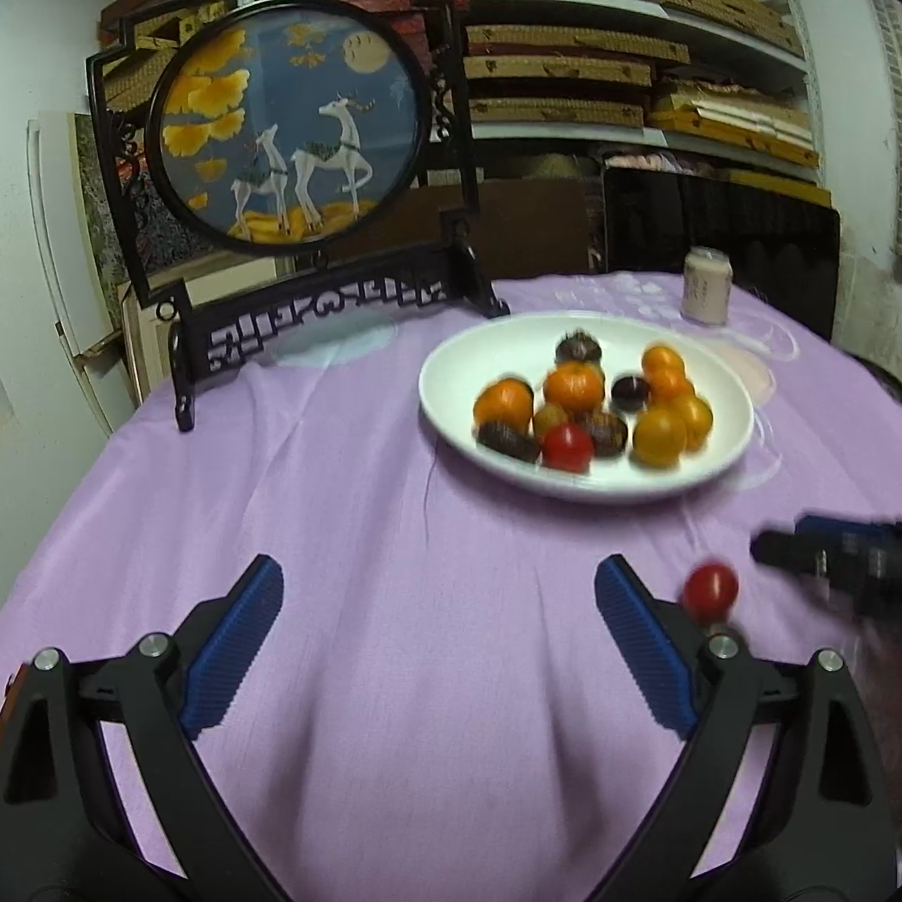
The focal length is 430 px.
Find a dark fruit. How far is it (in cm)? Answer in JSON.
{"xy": [492, 434], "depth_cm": 23.6}
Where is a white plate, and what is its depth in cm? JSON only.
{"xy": [512, 345], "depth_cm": 38.9}
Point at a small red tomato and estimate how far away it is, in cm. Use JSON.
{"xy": [566, 449], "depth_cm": 24.0}
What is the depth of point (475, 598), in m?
0.20
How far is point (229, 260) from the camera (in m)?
1.07
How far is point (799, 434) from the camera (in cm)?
25.8
